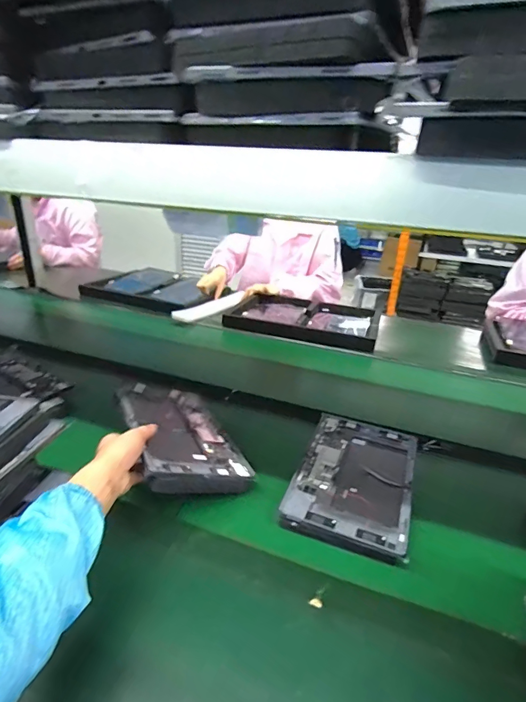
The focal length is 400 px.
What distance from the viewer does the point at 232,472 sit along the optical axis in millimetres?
580

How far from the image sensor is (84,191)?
15.24 inches

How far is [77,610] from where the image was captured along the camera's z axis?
0.34 m

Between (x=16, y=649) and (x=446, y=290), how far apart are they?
2825 millimetres

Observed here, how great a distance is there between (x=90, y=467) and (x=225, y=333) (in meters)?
0.74

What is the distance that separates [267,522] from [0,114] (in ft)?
1.75

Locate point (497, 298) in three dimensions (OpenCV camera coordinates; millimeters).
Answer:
(818, -185, 1406)

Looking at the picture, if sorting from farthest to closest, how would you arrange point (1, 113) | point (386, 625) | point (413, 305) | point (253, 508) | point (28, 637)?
point (413, 305)
point (253, 508)
point (386, 625)
point (1, 113)
point (28, 637)

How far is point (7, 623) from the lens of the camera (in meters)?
0.30

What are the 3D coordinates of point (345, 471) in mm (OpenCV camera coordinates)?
(126, 184, 616)

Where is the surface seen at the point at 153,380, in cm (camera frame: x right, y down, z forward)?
(-21.0, 5.6, 77.1)

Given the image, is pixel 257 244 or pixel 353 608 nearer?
pixel 353 608

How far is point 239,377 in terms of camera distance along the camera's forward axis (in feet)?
4.02

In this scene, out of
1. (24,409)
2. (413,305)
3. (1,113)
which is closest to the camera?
(1,113)

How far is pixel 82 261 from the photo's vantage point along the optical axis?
227.4cm

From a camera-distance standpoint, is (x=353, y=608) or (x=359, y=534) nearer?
(x=353, y=608)

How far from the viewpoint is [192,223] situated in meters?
1.17

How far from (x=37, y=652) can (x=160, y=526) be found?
20.1 centimetres

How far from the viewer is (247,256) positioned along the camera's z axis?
1.62m

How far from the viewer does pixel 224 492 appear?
1.817ft

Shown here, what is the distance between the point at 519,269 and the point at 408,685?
1.34 metres

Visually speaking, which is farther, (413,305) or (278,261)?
(413,305)

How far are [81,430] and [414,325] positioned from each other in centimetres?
254.7
